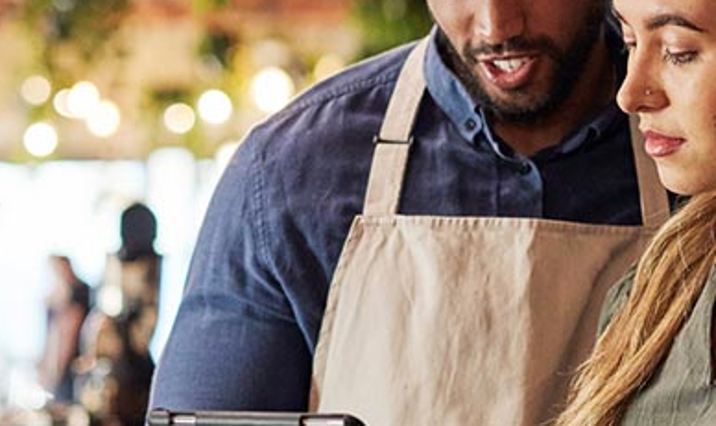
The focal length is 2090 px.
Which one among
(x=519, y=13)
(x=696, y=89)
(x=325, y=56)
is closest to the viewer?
(x=696, y=89)

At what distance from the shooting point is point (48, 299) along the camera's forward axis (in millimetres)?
11537

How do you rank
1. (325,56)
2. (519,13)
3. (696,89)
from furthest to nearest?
(325,56)
(519,13)
(696,89)

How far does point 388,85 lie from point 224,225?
0.77 feet

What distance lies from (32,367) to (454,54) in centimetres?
920

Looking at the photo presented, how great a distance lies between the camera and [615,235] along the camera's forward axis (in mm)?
2114

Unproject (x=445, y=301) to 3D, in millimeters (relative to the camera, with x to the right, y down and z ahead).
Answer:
(88, 89, 2119)

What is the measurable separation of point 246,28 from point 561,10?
14730mm

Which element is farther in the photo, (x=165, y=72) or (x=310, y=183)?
(x=165, y=72)

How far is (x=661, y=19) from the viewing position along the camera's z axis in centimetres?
166

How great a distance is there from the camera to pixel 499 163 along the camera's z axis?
7.12ft

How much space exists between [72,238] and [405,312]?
15.7 metres

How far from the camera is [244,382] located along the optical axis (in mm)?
2153

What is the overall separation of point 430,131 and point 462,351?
0.25m

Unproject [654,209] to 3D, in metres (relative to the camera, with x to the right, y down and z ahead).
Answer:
(0.30, 0.00, 2.12)

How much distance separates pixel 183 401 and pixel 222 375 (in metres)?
0.05

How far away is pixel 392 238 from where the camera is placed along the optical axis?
2.14 m

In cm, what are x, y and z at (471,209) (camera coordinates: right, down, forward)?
(12, 0, 217)

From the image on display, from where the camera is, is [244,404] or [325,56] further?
[325,56]

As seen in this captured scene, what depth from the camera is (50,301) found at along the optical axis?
1115cm

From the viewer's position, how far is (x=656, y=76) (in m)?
1.66

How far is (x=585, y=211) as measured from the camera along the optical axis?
216 centimetres
